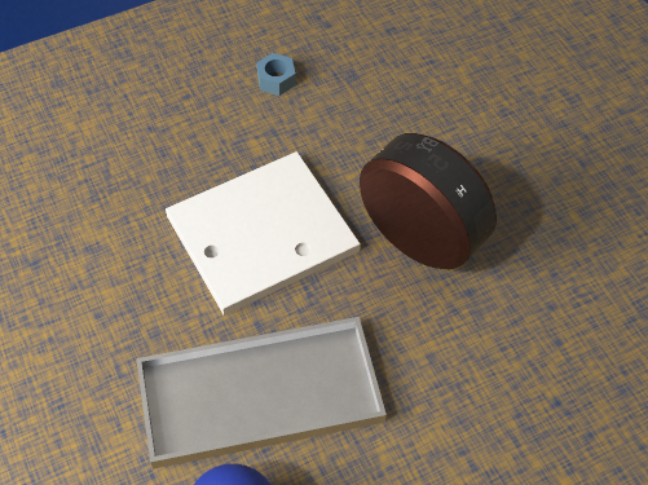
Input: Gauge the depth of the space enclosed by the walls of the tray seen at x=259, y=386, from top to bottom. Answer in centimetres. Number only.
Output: 0.9
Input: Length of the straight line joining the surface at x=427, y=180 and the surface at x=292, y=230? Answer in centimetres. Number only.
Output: 10.8
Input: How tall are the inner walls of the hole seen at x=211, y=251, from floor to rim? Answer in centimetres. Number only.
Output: 0.8
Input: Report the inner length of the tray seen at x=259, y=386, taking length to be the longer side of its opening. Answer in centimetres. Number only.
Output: 13.1
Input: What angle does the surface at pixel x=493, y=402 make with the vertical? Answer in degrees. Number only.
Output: 90
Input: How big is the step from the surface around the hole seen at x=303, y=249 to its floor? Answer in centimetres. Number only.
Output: 0.4
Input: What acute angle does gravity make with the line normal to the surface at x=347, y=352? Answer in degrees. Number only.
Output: 0
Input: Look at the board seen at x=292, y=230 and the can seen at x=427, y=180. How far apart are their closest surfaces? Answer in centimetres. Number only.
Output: 1.5
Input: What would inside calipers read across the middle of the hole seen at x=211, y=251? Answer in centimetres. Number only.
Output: 1.0
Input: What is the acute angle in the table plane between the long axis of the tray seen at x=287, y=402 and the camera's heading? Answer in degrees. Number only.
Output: 74
